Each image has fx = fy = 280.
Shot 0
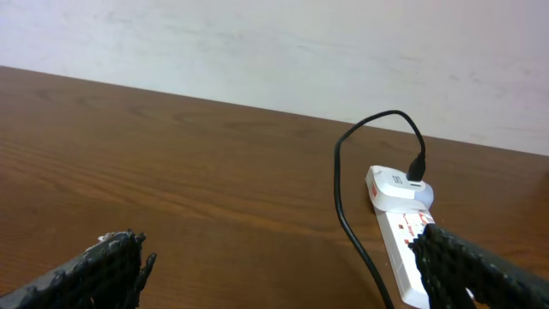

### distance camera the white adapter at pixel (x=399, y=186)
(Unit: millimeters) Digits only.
329

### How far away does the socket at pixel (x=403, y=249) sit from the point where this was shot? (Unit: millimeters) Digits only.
292

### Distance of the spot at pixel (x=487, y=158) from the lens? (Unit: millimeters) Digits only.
542

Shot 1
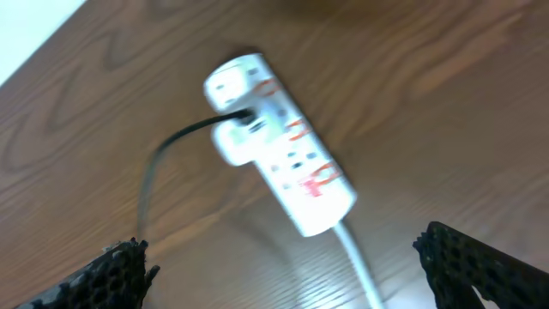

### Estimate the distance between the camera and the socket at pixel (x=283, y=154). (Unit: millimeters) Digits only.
292

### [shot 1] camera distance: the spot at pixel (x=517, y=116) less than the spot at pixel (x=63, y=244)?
yes

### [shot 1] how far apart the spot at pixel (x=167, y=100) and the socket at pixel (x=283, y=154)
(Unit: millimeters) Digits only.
171

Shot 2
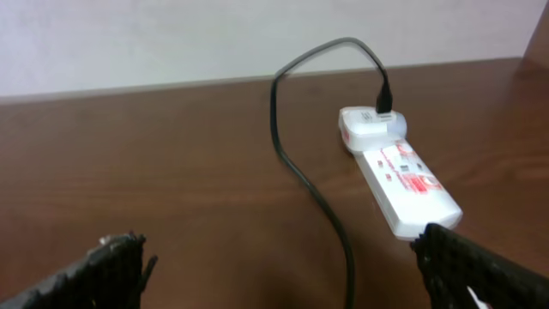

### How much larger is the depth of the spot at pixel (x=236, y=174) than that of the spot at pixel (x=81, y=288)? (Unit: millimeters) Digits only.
271

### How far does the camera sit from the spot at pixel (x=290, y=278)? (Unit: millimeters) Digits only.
230

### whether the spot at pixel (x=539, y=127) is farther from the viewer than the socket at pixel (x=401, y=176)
yes

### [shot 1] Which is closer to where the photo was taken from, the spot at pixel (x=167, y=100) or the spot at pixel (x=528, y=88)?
spot at pixel (x=528, y=88)

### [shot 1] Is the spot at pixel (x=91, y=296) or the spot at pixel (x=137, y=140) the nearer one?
spot at pixel (x=91, y=296)

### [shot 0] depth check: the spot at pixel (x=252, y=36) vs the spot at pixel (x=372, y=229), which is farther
spot at pixel (x=252, y=36)

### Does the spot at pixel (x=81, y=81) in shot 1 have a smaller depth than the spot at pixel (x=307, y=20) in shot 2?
yes

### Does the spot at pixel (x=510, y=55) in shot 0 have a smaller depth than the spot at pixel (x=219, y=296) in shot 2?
no

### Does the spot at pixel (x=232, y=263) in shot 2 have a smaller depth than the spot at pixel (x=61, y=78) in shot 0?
yes

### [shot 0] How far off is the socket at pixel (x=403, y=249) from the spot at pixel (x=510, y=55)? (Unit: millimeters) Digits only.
473

